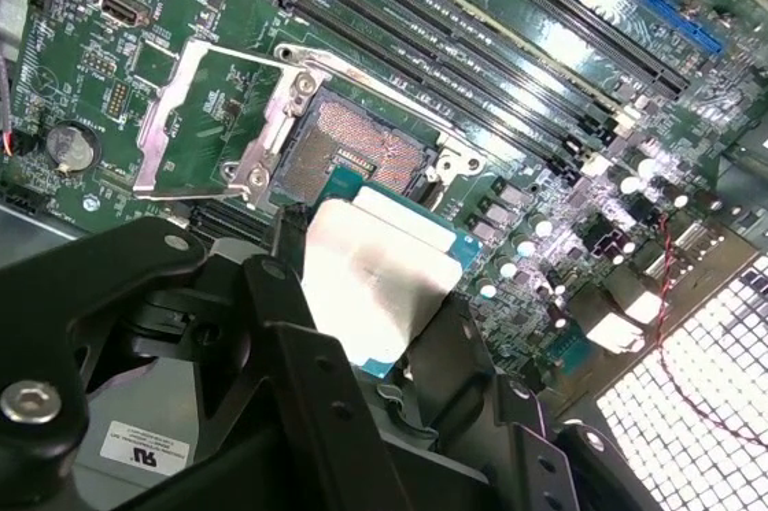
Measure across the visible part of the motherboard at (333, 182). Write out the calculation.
Real size ≈ 32.9 cm
Edge pixels: (4, 182), (715, 182)
Size in pixels = 715 - 4 = 711 px
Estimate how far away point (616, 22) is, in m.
0.21
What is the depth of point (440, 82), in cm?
22.2
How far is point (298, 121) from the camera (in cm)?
23.1
